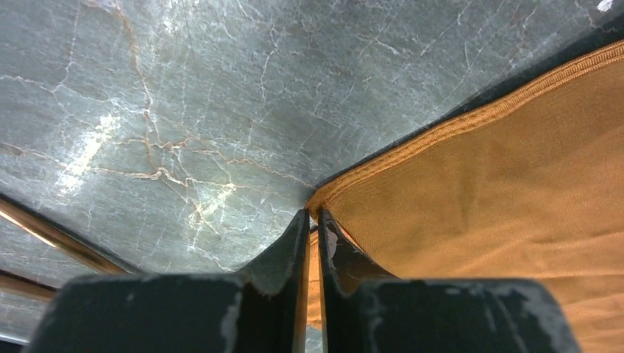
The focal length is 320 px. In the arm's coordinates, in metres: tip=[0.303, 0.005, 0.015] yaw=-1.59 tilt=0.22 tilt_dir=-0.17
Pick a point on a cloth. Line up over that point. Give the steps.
Cloth: pixel (490, 200)
Spot straight below the gripper: (312, 206)
Gap right in the picture ≈ 0.089 m
Gap up in the picture ≈ 0.001 m
Picture right, in the arm's axes = (cos(yaw), sin(yaw)) = (cos(-1.59), sin(-1.59)) = (-0.019, -1.000)
Picture up, in the arm's axes = (-sin(yaw), cos(yaw)) = (1.000, -0.019)
Move = gap right × picture right + gap up × picture up = 0.089 × (-0.019, -1.000) + 0.001 × (1.000, -0.019) = (-0.001, -0.089) m
Goal = tip + move = (0.303, 0.005) + (-0.001, -0.089) = (0.302, -0.084) m
Distance to move = √((-0.001)² + (-0.089)²) = 0.089 m
Already lined up (within 0.02 m)? 0.089 ≥ 0.02, so no
